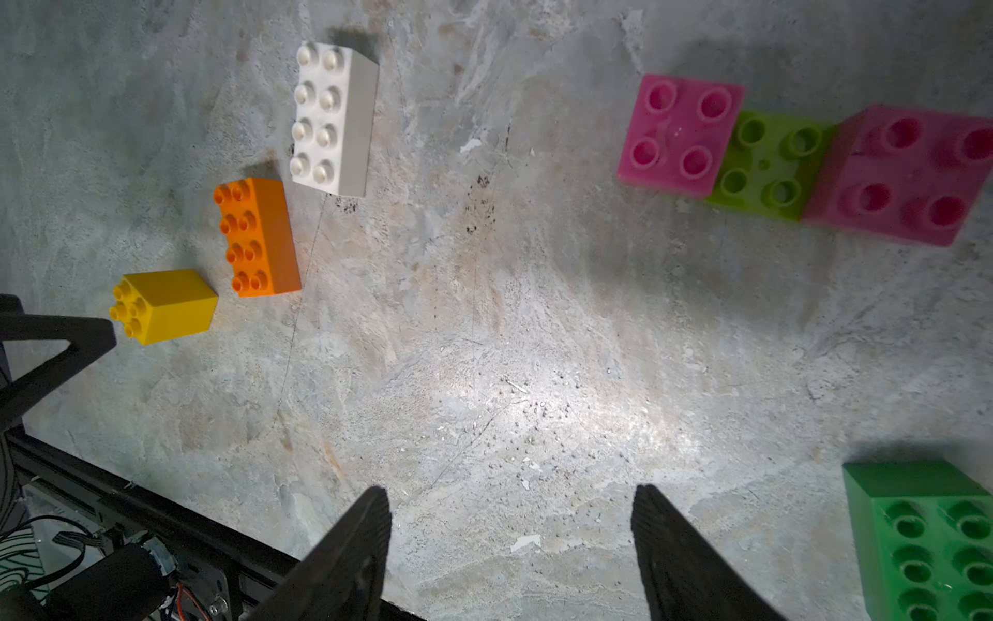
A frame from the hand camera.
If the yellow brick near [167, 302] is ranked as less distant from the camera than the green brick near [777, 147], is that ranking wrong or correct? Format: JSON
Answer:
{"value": "wrong"}
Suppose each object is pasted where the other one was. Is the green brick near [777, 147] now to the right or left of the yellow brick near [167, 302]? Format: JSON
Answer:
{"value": "left"}
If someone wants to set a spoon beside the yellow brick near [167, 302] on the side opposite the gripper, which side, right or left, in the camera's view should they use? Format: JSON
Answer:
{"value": "left"}
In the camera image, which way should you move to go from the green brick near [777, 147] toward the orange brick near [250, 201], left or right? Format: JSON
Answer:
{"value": "left"}
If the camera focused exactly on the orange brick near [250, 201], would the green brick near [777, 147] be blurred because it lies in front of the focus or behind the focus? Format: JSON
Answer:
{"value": "in front of the focus"}
